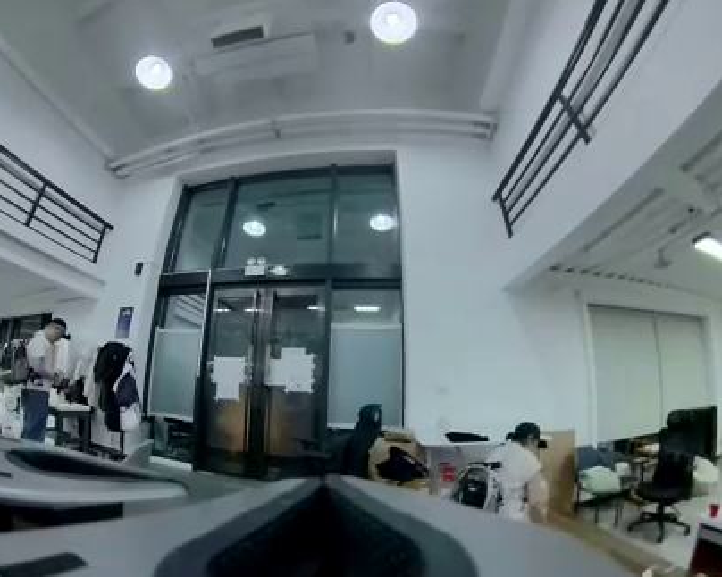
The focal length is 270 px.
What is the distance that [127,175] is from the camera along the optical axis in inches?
147.83

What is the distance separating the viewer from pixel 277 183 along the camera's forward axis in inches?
162.74

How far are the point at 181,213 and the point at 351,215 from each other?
9.064 feet

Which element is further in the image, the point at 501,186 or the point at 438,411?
the point at 501,186

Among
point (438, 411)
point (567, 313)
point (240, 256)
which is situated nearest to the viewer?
point (438, 411)

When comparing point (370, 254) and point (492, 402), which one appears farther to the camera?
point (370, 254)

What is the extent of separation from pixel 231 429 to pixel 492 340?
3241 millimetres

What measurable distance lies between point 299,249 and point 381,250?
1102mm

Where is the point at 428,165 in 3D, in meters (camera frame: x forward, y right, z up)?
(3.837, 0.964, 1.773)

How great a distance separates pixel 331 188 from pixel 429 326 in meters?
2.481

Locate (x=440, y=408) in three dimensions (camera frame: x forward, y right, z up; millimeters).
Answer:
(2622, 861, -1222)

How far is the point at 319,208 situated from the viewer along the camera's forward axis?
3927 mm

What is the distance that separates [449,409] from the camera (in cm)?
261.0

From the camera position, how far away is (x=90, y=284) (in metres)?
2.931

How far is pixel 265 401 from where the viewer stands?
2.855m

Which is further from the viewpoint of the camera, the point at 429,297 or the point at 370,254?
the point at 370,254

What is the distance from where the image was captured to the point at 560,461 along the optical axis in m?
2.267

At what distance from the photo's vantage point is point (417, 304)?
3078mm

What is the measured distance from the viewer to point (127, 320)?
2.913m

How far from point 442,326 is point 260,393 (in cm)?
226.1

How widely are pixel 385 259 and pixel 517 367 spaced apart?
6.711 ft

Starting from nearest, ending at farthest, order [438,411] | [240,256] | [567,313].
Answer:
[438,411]
[567,313]
[240,256]

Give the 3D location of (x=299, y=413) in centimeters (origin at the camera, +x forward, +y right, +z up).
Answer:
(282.5, -69.8, -142.9)
